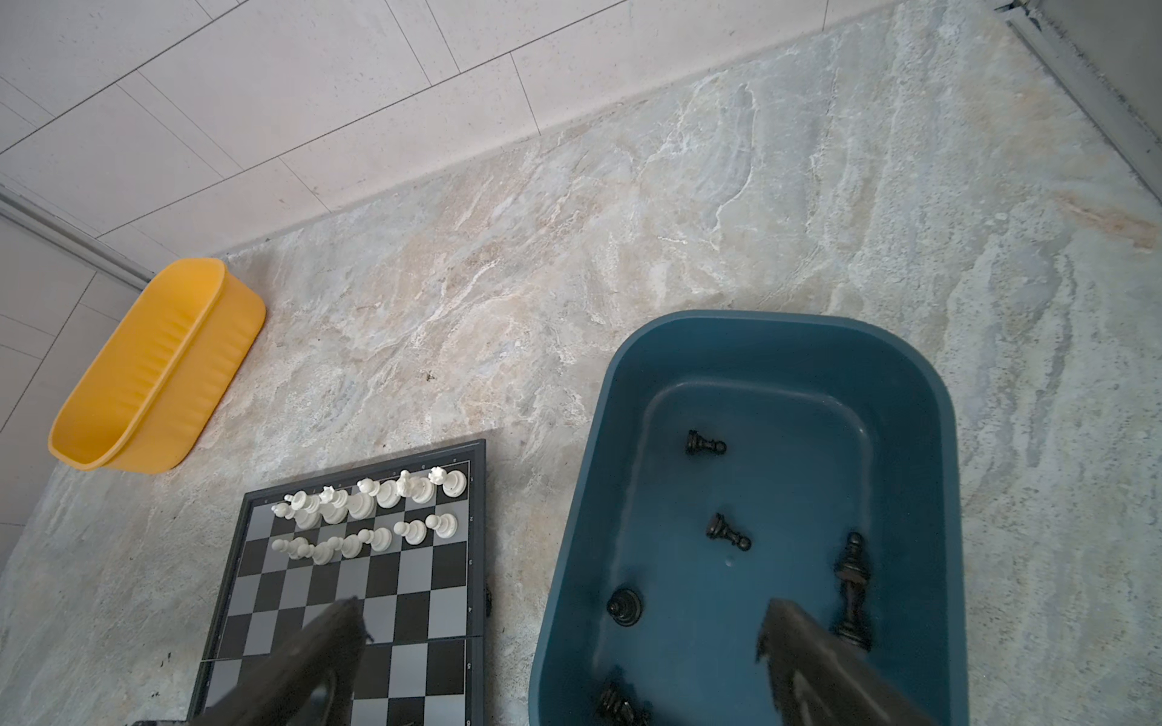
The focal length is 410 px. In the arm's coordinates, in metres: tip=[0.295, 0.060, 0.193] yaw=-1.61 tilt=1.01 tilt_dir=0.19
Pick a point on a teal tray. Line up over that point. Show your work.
Teal tray: at (785, 324)
Where the gripper would land: (660, 625)
Offset right in the image ≈ 0.096 m
Offset up in the image ≈ 0.137 m
Image right, in the arm's axes = (cos(yaw), sin(yaw)) = (cos(-1.61), sin(-1.61)) = (-0.039, -0.999)
Image up, in the arm's axes = (-sin(yaw), cos(yaw)) = (0.999, -0.039)
Move = offset right * image right + offset up * image up = 0.096 * (-0.039, -0.999) + 0.137 * (0.999, -0.039) = (0.133, -0.101) m
Target = tip + move = (0.295, 0.060) + (0.133, -0.101) = (0.428, -0.041) m
Length of the move = sqrt(0.133^2 + (-0.101)^2) = 0.167 m
Lined up before moving (within 0.02 m)? 0.167 >= 0.02, so no
